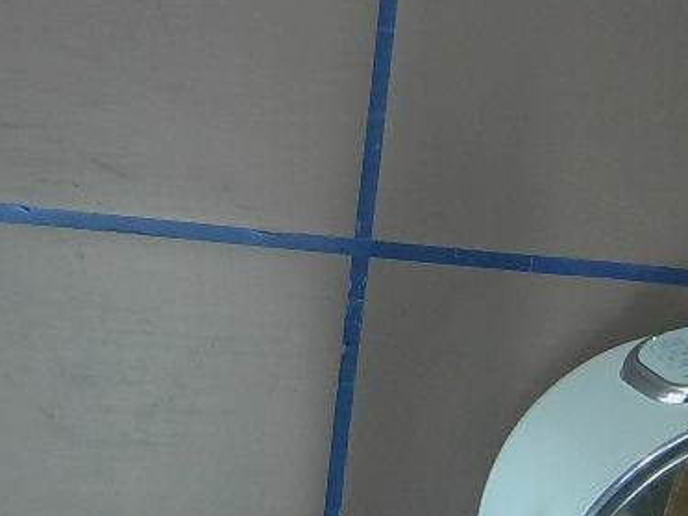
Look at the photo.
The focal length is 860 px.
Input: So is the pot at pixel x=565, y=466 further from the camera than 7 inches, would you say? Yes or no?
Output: Yes
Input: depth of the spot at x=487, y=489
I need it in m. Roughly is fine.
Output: Approx. 0.50 meters
